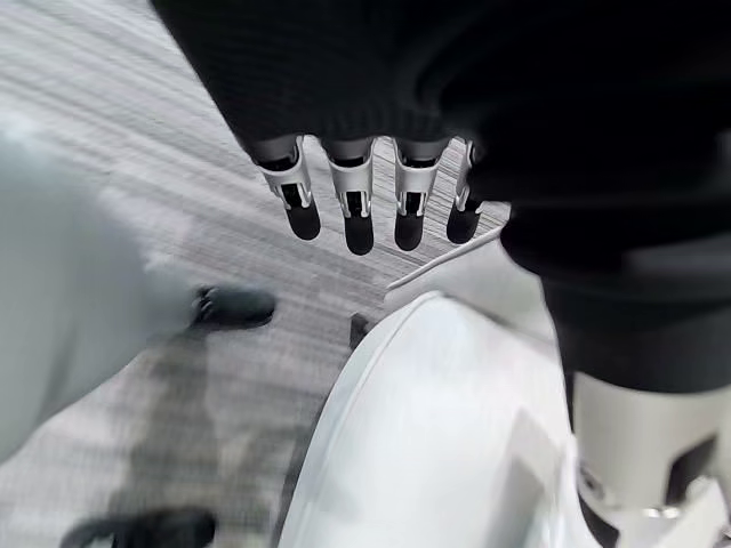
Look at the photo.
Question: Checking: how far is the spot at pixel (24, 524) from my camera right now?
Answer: 17.8 inches

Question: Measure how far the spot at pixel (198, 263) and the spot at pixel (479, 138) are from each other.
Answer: 23.6 inches

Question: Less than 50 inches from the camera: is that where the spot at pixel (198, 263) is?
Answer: yes

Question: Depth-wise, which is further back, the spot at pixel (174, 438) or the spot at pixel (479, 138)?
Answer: the spot at pixel (174, 438)

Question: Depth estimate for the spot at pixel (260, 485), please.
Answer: 22.2 inches

